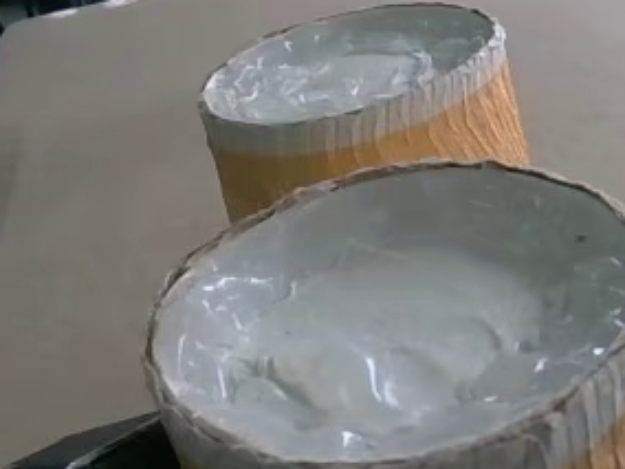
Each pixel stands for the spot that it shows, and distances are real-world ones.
The point at [428, 315] lies at a distance from the point at [346, 410] of about 1.5 cm.
The image puts the point at [428, 315] at a depth of 8.0 cm.
In the comparison between the point at [192, 280] and the point at [346, 410], the closer to the camera is the point at [346, 410].
Measured from the camera, the point at [60, 302] is 26.8 cm away.
The point at [91, 467] is at a depth of 7.8 cm.
Seen from the camera, the point at [476, 355] lies at a depth of 7.1 cm.
The distance between the lens and the point at [599, 360] is 6.6 cm.
In the real scene, the point at [476, 355] and the point at [192, 280] are separated by 3.2 cm, point to point.
